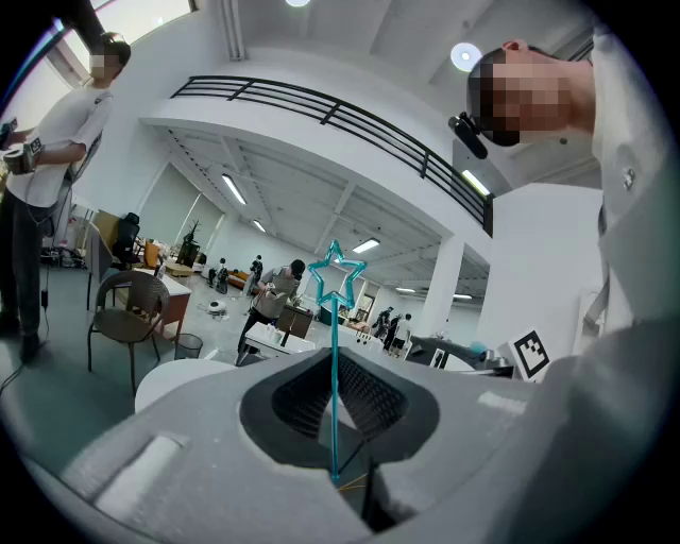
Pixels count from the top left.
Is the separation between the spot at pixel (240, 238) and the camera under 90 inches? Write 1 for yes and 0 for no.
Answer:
0
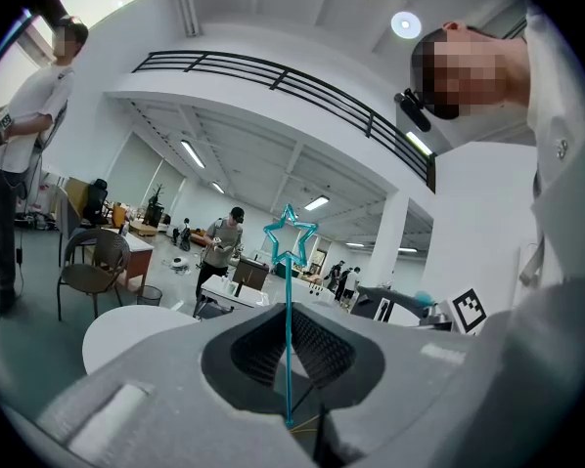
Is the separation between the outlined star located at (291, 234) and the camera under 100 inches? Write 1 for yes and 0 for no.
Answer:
0
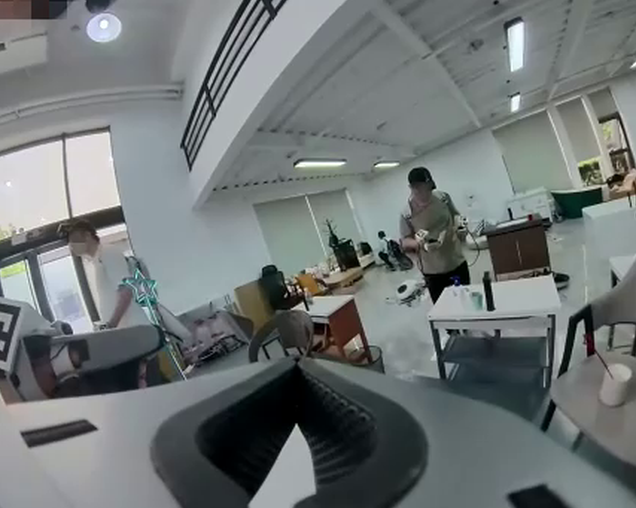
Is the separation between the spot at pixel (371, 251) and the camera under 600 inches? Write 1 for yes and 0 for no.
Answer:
1
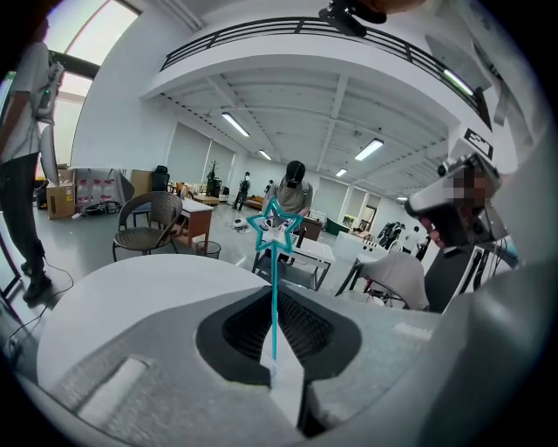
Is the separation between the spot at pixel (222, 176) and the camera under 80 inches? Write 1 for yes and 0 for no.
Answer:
0
